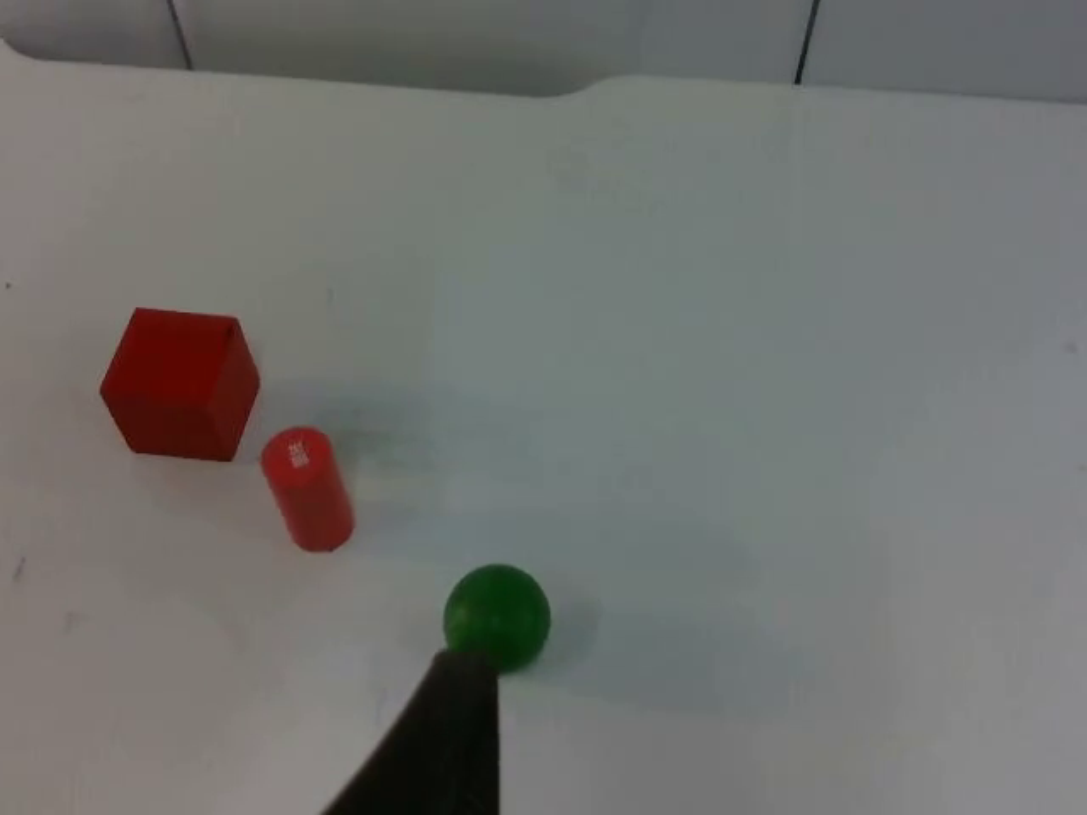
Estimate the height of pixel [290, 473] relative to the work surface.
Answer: 0.059 m
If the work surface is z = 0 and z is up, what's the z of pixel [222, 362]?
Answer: 0.050 m
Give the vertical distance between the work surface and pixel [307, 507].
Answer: 0.039 m
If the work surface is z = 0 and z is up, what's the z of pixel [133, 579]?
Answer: 0.000 m
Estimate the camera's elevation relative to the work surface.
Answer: 0.410 m
